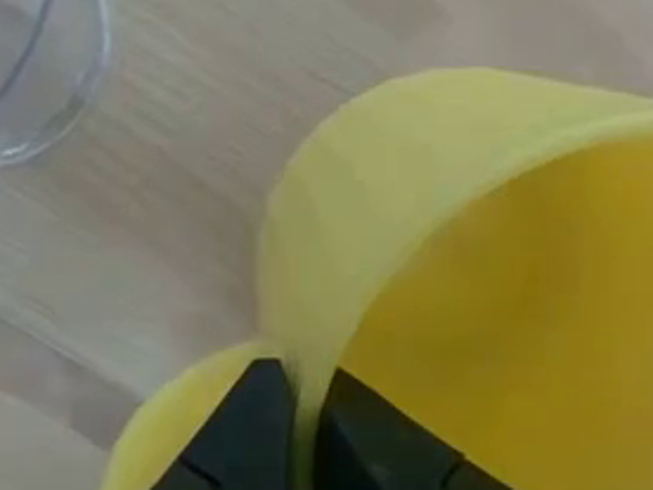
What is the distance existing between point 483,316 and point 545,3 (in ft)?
0.296

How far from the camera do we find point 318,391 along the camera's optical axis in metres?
0.093

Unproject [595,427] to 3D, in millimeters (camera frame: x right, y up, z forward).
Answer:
(51, -35, 154)

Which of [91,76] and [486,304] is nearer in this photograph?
[486,304]

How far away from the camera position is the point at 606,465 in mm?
149

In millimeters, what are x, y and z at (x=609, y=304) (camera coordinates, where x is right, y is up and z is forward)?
(55, -12, 157)

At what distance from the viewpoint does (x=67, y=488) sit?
346 mm

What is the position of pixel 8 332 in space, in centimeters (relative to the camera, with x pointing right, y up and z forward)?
(-14.5, -4.0, 33.6)

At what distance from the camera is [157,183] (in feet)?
0.639

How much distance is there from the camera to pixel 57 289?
33.9 centimetres

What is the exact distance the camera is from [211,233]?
0.198 m

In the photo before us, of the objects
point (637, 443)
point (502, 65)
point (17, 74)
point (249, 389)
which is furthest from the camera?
point (502, 65)

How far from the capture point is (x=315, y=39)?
0.660 ft

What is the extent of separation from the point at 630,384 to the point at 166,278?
9.24 inches

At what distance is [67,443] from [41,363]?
4.0 cm

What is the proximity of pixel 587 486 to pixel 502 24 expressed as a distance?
4.67 inches

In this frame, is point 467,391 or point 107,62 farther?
point 107,62

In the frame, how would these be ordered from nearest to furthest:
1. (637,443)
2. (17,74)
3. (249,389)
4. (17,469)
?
1. (249,389)
2. (637,443)
3. (17,74)
4. (17,469)

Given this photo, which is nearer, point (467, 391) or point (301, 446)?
point (301, 446)

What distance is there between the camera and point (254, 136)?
0.198m

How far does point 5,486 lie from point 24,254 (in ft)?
0.359

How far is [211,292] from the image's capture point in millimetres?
350

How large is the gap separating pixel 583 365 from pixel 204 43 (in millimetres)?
117
